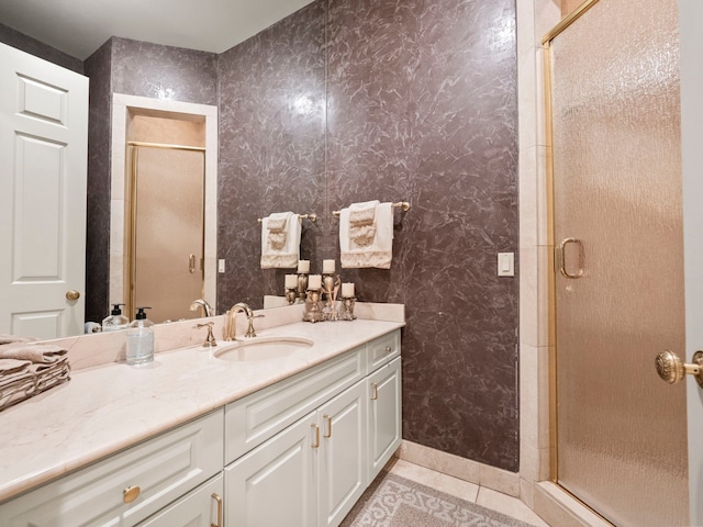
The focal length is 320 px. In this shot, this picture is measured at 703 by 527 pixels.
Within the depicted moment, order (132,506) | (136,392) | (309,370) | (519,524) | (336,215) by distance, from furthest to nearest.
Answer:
(336,215) → (519,524) → (309,370) → (136,392) → (132,506)

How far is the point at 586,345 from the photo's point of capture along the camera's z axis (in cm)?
134

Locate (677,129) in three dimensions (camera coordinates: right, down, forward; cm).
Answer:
(103, -42, 102)

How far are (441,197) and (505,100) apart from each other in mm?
543

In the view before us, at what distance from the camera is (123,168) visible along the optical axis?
1.07 meters

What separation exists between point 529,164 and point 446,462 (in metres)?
1.56

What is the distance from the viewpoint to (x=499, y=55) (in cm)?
161

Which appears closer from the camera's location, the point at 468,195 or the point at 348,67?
the point at 468,195

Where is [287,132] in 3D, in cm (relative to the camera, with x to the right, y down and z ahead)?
(-37, -76, 187)

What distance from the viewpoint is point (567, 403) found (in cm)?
143

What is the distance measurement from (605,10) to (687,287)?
1316 millimetres

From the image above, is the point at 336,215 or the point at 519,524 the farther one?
the point at 336,215

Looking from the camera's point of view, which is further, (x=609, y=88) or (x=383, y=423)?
(x=383, y=423)

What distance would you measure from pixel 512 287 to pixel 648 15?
109cm

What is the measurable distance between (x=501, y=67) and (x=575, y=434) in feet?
5.68

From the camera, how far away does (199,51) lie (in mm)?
1288

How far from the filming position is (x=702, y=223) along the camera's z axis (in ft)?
1.74

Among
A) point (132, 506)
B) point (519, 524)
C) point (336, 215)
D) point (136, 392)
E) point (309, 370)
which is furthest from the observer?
point (336, 215)

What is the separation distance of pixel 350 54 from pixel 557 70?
1.20m

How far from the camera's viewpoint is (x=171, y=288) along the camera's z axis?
1233 mm

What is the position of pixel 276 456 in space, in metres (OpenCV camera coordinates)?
(-0.22, 0.56, 0.93)

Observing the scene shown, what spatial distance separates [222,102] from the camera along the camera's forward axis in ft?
4.52

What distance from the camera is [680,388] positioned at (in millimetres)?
1009
